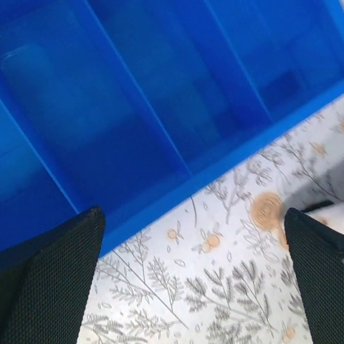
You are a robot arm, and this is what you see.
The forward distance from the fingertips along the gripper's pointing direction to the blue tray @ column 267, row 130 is 9 centimetres.
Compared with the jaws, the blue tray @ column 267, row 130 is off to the right.
